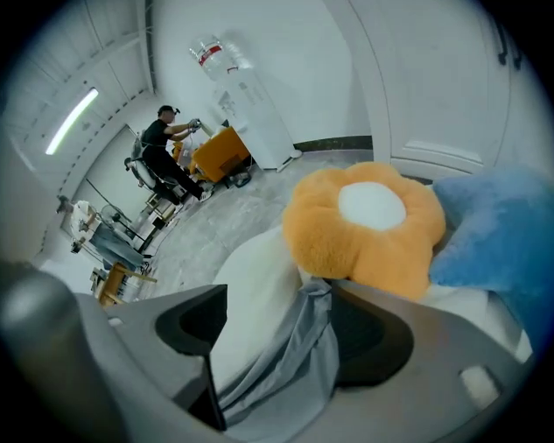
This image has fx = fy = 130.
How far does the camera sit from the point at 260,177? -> about 1.188 meters
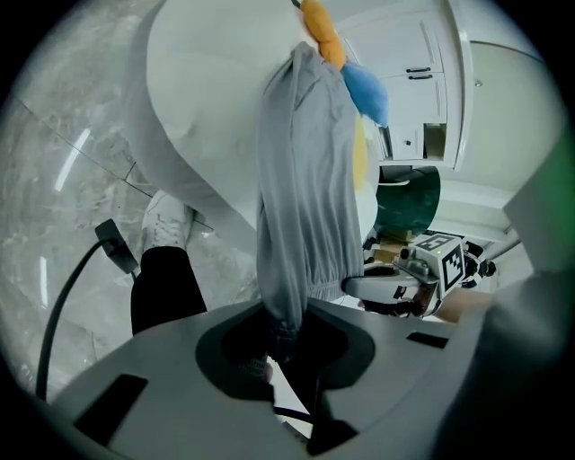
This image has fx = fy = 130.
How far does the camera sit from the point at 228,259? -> about 0.379 meters
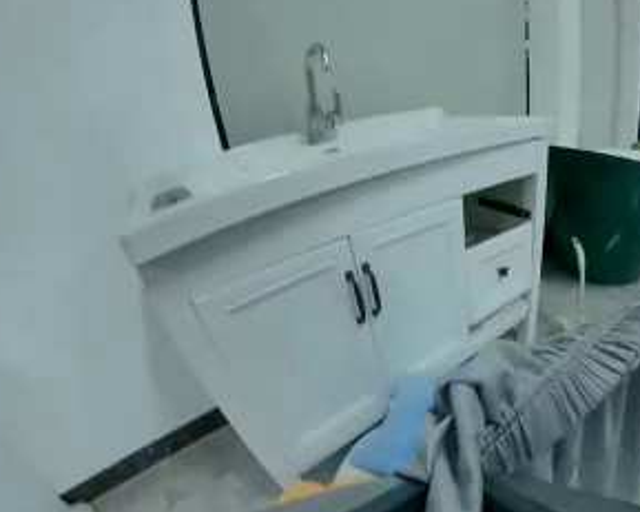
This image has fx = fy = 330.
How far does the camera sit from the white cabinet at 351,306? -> about 0.663 meters
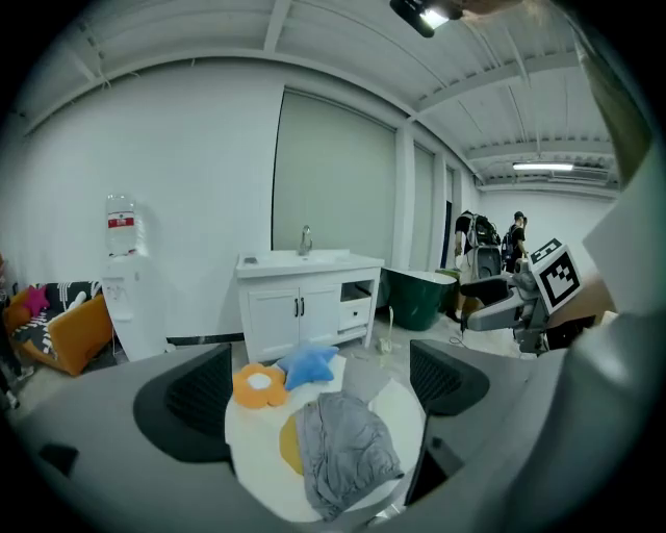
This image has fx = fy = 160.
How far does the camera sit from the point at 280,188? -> about 1.266 meters
